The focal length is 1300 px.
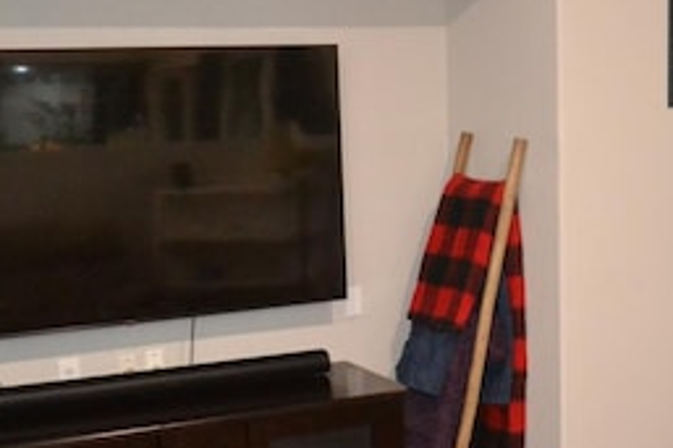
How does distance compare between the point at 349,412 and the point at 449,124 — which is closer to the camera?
the point at 349,412

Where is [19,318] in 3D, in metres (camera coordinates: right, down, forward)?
(-0.94, 0.28, 3.99)

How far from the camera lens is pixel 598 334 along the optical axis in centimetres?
438

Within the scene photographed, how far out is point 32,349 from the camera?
4223 millimetres

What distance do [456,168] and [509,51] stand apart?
19.1 inches

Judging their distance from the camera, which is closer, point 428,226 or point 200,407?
point 200,407

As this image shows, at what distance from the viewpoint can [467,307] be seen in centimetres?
440

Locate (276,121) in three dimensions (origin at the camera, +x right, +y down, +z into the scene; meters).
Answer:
(-0.20, -0.34, 4.27)

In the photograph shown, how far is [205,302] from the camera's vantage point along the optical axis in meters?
4.24

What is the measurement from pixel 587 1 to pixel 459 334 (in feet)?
3.94

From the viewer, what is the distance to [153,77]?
13.4ft

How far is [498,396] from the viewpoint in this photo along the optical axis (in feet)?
14.8

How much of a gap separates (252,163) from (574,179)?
1060 mm

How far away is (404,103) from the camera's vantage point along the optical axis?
4702mm

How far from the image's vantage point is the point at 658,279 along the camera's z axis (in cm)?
447

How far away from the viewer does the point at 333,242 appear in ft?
14.5

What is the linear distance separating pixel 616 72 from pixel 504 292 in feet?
2.77

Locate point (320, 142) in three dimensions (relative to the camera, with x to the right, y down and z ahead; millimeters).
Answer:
(-51, -273, 4357)

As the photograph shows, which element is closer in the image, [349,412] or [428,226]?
[349,412]

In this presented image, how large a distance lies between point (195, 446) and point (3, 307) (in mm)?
710

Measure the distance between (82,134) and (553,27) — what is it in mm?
1532
